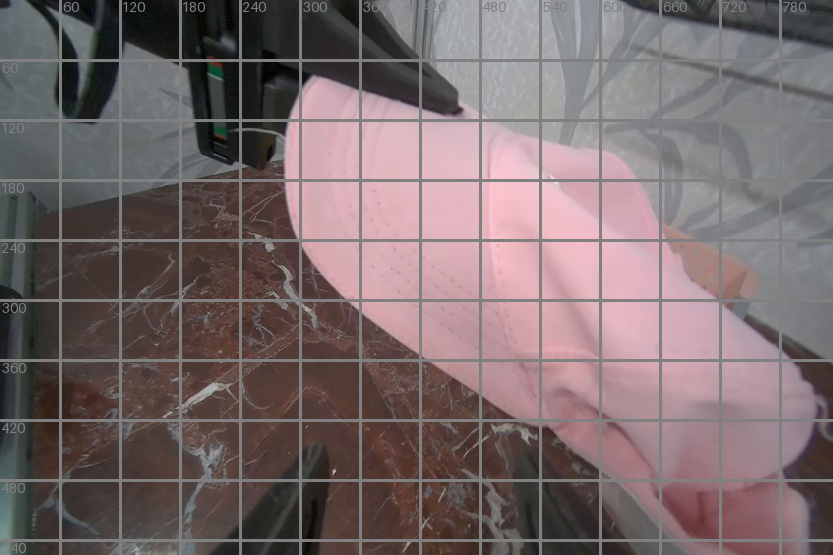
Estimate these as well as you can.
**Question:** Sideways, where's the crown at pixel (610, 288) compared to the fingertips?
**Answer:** 5.9 centimeters right

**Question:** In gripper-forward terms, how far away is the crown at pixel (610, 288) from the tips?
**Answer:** 2.4 centimeters

